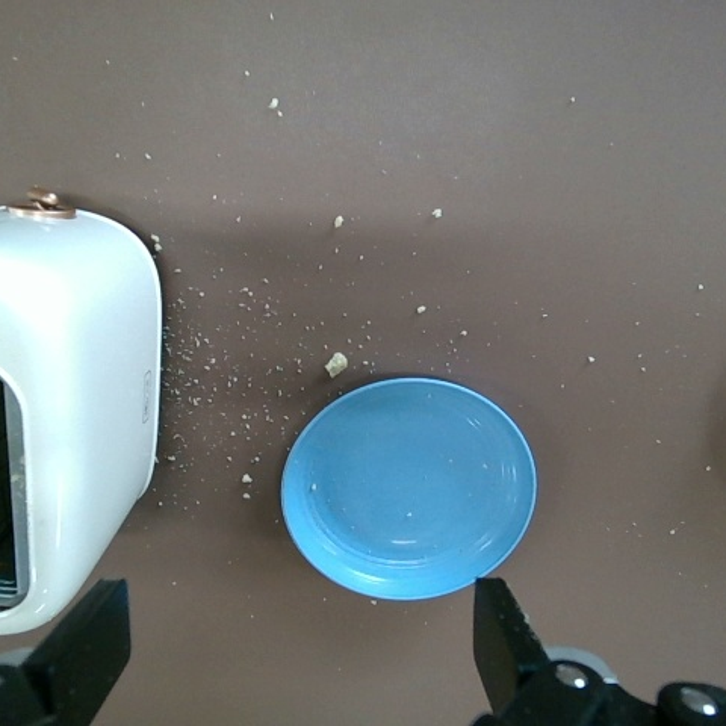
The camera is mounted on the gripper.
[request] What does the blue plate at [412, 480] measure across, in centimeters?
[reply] about 19.9 cm
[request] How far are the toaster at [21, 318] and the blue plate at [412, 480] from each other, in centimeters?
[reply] about 31.0 cm
